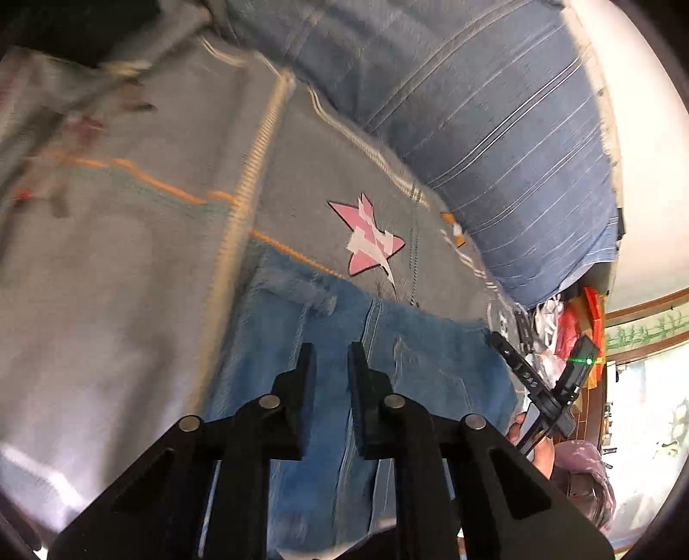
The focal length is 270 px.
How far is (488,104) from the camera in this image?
25.4 centimetres

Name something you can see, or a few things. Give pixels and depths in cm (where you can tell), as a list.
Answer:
- big blue striped bolster [495,129]: 28.2 cm
- grey bed cover [129,267]: 12.5 cm
- pink star [370,237]

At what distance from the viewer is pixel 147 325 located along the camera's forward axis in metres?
0.124

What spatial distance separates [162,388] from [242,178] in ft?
0.503

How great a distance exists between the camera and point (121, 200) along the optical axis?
12.9 centimetres

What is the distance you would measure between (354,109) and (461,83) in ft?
0.484

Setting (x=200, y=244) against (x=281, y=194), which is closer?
(x=200, y=244)

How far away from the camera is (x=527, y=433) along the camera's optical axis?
7.80 inches

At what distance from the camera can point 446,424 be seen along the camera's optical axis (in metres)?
0.071

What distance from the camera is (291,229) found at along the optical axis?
0.209m

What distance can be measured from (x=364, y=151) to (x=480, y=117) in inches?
7.07

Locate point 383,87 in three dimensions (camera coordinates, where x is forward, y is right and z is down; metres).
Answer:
(0.253, 0.059, -0.236)

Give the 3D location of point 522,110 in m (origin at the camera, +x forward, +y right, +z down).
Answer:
(0.249, 0.271, -0.250)

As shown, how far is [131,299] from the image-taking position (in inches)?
4.79

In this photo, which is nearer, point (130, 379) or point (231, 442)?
point (231, 442)

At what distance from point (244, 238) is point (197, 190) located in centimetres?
5.1

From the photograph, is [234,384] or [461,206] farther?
[461,206]

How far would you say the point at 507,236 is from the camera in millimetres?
431
